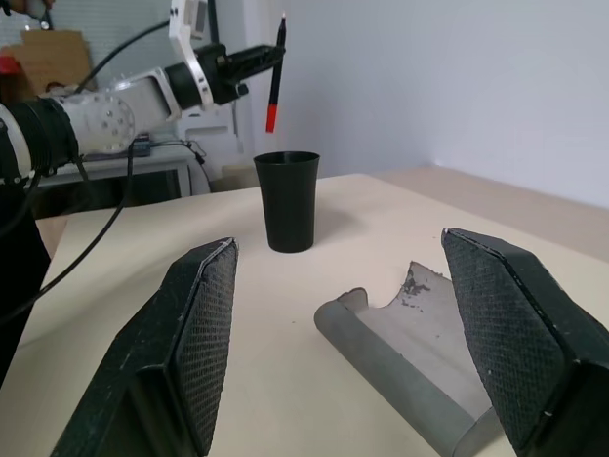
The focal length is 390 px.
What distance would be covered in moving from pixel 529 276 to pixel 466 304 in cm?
2.1

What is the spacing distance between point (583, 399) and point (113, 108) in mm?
425

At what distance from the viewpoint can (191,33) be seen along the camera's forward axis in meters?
0.415

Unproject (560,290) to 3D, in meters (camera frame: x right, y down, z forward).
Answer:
(0.045, 0.011, 0.067)

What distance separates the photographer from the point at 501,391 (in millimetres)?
74

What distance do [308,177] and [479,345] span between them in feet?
1.218

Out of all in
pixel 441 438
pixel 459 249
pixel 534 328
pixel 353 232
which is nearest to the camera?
pixel 534 328

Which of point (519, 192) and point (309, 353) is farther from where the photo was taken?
point (519, 192)

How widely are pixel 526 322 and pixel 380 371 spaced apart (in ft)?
0.702

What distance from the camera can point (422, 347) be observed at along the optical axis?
1.034 feet

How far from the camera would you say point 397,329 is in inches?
13.25

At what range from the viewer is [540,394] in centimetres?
6.3

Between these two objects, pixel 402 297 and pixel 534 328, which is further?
pixel 402 297

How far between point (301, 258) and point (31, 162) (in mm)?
295

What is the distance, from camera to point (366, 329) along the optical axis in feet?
0.955

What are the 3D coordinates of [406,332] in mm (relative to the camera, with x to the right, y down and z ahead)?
(88, 90, 332)

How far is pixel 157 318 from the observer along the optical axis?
6.4 centimetres

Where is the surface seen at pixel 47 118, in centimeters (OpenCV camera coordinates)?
(-23.4, -10.0, 34.2)

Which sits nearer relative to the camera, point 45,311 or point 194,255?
point 194,255

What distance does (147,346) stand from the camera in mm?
60

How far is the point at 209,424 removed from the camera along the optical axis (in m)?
0.072

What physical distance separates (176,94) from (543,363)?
1.441 ft

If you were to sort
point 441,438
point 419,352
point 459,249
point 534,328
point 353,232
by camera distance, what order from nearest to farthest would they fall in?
point 534,328 → point 459,249 → point 441,438 → point 419,352 → point 353,232
